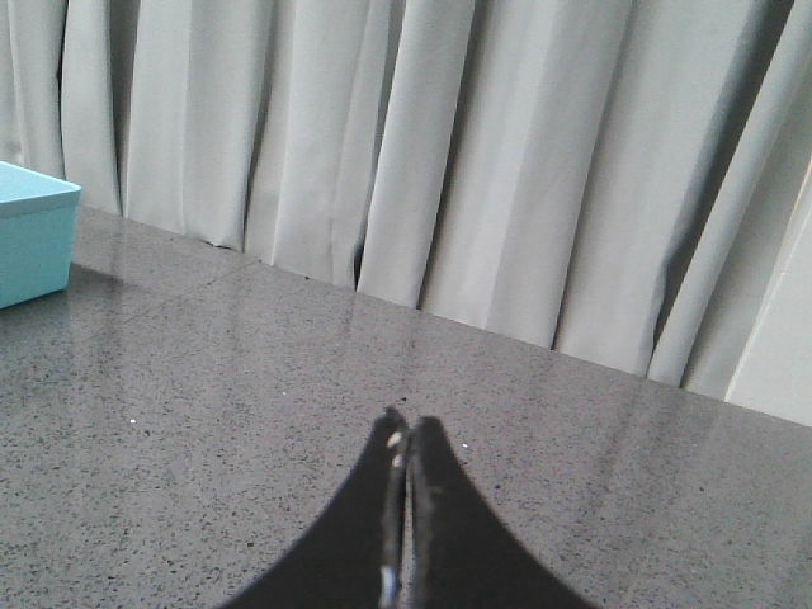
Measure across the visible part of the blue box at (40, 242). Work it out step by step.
Real size ~ 11.4 cm
Endpoints: (40, 174), (40, 294)
Size in the image = 294 - 174 = 120 px
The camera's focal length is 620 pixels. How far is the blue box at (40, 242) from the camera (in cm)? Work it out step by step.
Depth = focal length * real size / size in the image = 620 * 11.4 / 120 = 58.9 cm
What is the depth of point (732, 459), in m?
0.561
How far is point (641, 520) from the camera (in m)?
0.455
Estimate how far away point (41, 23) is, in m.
0.784
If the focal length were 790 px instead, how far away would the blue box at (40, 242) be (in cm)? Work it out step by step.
Depth = focal length * real size / size in the image = 790 * 11.4 / 120 = 75.0 cm
